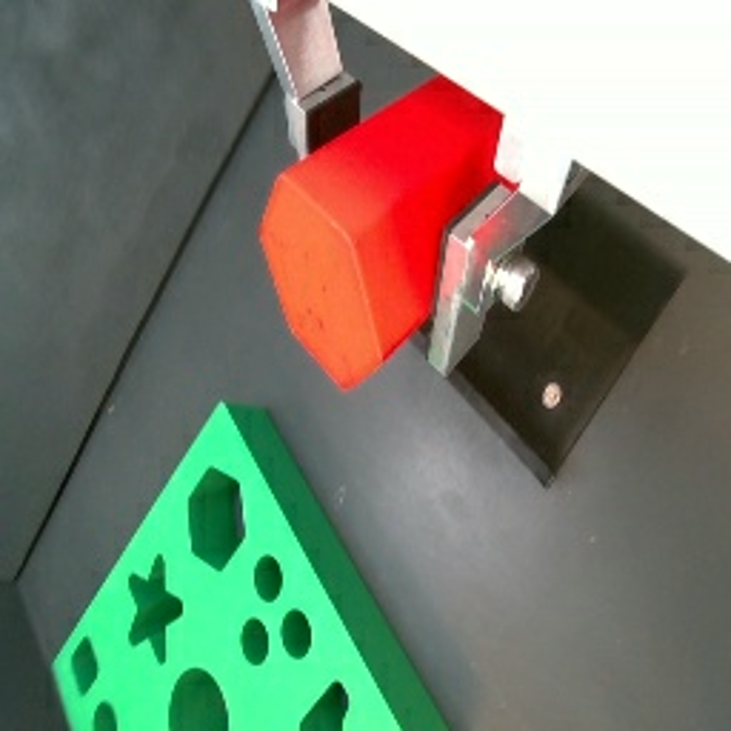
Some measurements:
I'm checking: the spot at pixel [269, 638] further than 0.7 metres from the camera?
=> No.
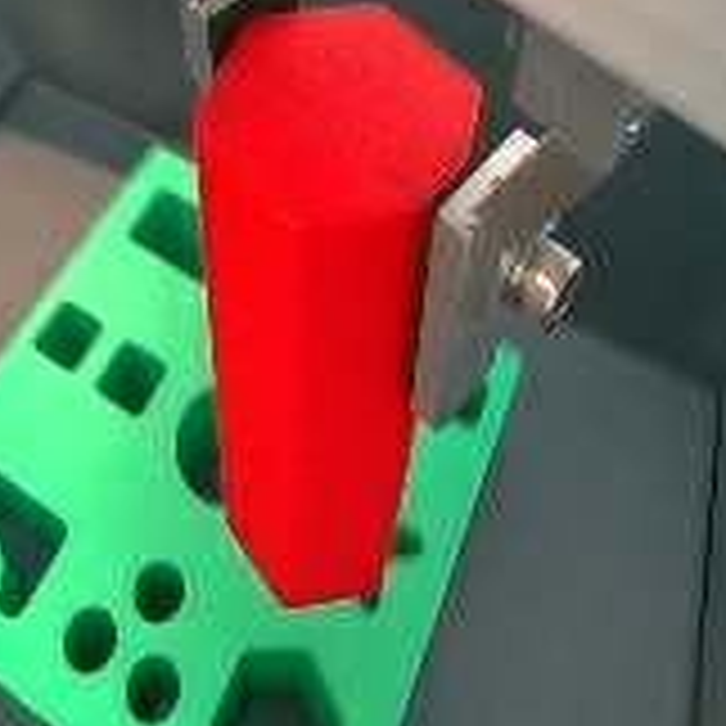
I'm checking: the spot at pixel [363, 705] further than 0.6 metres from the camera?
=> No.
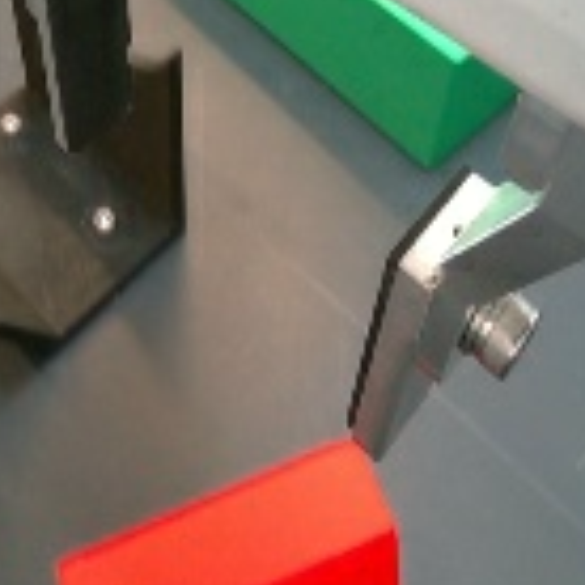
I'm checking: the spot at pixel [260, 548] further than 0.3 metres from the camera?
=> No.
